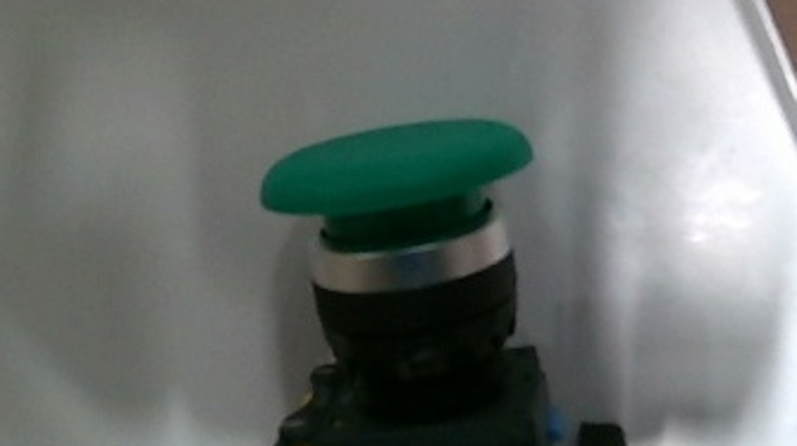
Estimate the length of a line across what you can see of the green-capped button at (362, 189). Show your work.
Actual size: about 3.9 cm
Opposite edges: (264, 204), (523, 166)
Apparent size = sqrt((523 - 264)^2 + (204 - 166)^2) = 262 px
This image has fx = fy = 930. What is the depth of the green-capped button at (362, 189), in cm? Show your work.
Distance = focal length * actual size / apparent size = 930 * 3.9 / 262 = 13.8 cm
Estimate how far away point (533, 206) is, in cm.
16.3
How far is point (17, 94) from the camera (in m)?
0.162
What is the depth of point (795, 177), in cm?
16.5
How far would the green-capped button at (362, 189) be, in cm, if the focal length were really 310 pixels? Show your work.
Distance = focal length * actual size / apparent size = 310 * 3.9 / 262 = 4.6 cm
